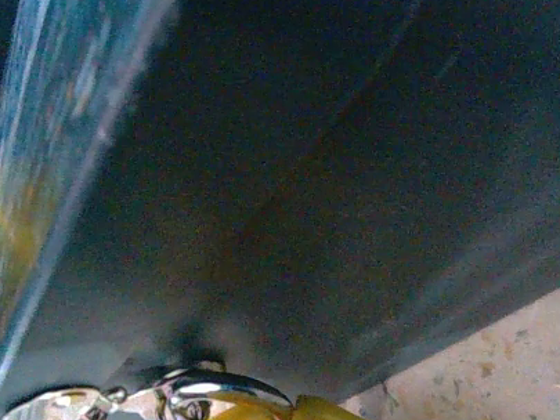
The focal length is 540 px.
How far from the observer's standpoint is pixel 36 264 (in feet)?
0.185

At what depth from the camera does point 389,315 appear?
8.4cm

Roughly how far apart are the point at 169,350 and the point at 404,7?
0.057 meters

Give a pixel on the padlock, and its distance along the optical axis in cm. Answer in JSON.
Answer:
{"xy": [180, 397], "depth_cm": 8.3}

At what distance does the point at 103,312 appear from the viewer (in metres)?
0.064

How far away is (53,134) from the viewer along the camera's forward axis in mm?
61

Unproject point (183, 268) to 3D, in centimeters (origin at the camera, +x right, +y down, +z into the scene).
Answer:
(-1.1, 0.7, 6.0)

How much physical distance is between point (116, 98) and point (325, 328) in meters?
0.053

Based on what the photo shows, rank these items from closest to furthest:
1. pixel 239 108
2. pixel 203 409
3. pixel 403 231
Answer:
pixel 239 108 → pixel 403 231 → pixel 203 409

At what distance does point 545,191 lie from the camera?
0.063 metres

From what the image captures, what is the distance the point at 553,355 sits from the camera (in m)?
0.083

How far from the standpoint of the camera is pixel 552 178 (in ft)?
0.203

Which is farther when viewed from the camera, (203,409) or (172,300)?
(203,409)

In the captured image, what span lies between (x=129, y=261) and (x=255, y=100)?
0.024 meters

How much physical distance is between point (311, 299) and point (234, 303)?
0.036 feet

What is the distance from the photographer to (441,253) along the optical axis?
70mm

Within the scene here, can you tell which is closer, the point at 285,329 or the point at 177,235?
the point at 177,235

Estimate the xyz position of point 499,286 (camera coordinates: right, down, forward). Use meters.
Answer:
(0.034, 0.012, 0.083)
